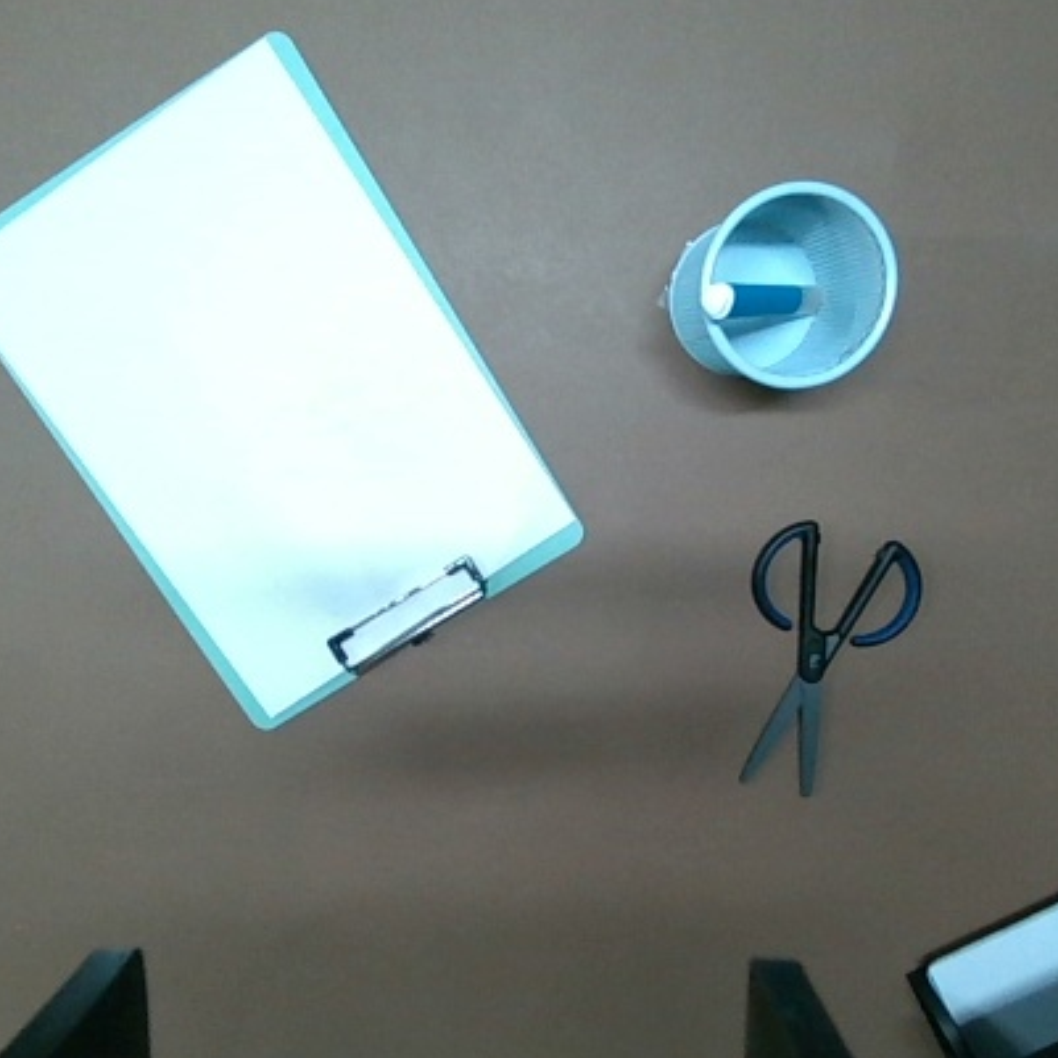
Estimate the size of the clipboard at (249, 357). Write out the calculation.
Real size ≈ 30.7 cm
Edges: (107, 144), (431, 629)
Size in the image = √((431 - 107)² + (629 - 144)²) = 583 px
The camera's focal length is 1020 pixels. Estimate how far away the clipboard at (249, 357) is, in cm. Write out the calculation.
Distance = focal length × real size / size in the image = 1020 × 30.7 / 583 = 53.7 cm
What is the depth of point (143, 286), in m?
0.543
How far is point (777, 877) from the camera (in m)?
0.625
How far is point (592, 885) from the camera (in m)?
0.623
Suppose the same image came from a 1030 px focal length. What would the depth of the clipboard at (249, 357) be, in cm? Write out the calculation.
Distance = focal length × real size / size in the image = 1030 × 30.7 / 583 = 54.2 cm
